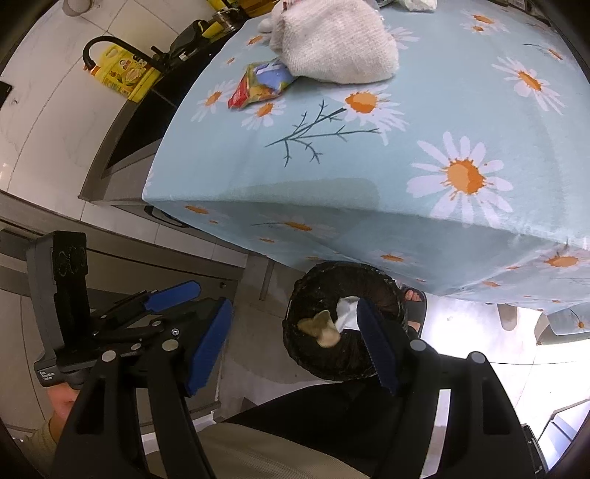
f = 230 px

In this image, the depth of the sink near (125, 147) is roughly 46.8 centimeters.
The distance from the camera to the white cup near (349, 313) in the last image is 47.5 centimeters.
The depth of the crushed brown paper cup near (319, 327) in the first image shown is 46.1 centimeters.
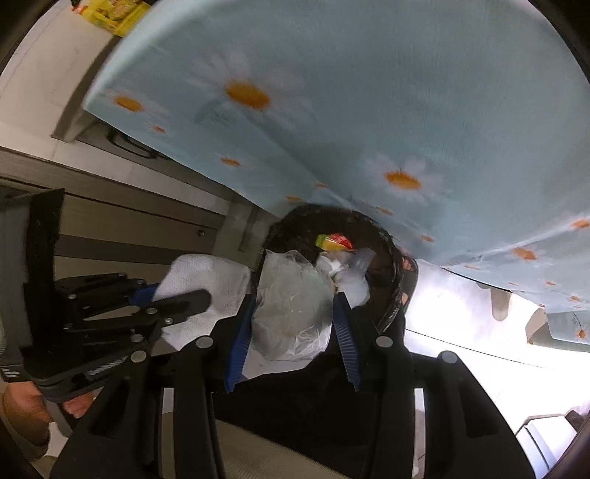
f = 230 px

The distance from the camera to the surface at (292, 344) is 9.0 centimeters.
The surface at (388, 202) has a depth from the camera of 17.6 centimeters.
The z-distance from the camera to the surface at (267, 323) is 9.7 centimeters.
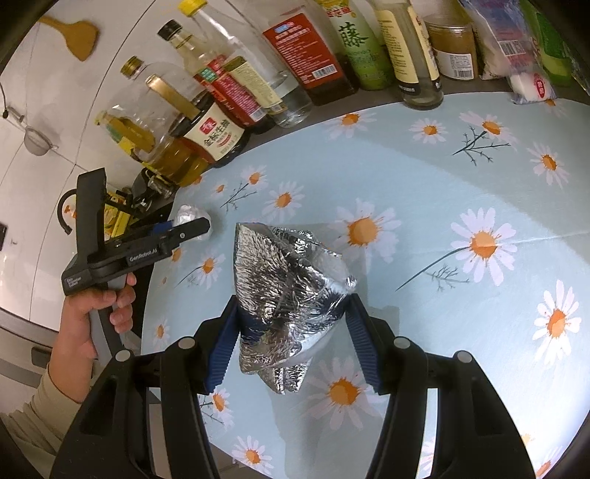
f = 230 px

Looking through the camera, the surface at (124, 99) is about 23.4 centimeters away.
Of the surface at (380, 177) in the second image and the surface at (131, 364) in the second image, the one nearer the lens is the surface at (131, 364) in the second image.
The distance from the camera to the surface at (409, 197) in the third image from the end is 9.2 centimeters.
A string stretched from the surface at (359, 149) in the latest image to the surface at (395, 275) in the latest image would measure 14.1 centimeters.
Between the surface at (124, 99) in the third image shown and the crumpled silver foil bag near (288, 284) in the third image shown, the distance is 39.7 centimeters.
